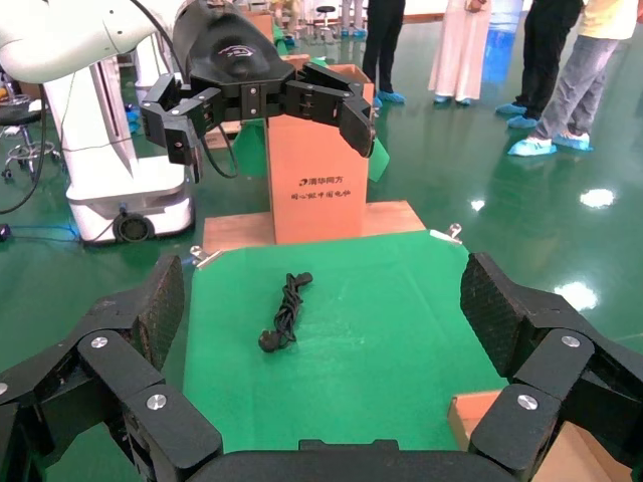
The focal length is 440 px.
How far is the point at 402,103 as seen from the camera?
4285 millimetres

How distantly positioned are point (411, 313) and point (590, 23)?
280.9 centimetres

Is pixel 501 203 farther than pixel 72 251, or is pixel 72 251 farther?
pixel 501 203

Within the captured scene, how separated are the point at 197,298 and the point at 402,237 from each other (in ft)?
1.602

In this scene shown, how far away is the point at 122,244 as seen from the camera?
2.316 m

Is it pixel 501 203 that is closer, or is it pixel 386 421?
pixel 386 421

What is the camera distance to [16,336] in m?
1.768

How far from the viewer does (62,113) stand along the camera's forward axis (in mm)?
1918

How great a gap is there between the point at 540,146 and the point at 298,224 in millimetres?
2225

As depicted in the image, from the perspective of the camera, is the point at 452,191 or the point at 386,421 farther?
the point at 452,191

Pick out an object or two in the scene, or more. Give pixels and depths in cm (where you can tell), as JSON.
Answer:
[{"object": "bundled black power cord", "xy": [287, 312]}, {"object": "tall brown carton", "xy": [317, 171], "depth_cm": 183.9}]

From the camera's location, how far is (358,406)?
65.4 cm

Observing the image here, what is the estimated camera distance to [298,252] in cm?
99.0

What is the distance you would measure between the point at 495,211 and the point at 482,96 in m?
2.304

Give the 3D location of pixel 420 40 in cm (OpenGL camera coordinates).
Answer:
(135.8, 277.3, -615.2)

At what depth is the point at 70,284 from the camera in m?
2.042

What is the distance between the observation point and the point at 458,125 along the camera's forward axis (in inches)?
149.30

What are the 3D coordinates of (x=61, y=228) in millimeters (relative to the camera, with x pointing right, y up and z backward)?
(-1514, 73, -2460)
